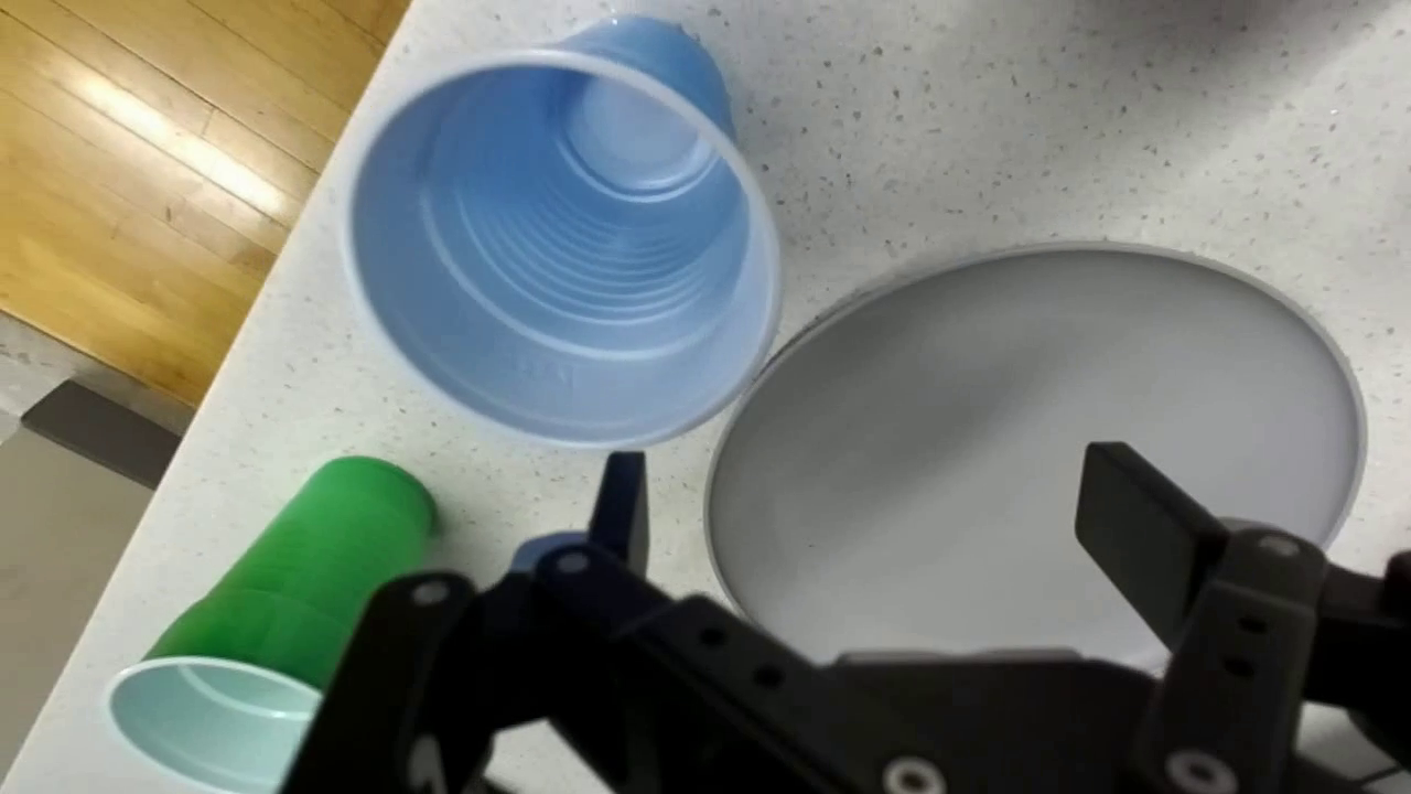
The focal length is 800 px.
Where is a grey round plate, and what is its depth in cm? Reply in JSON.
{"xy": [918, 420], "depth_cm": 32.9}
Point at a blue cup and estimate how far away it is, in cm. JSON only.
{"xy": [560, 238], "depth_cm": 24.6}
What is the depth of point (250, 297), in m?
1.34
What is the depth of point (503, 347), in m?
0.21
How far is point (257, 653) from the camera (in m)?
0.26
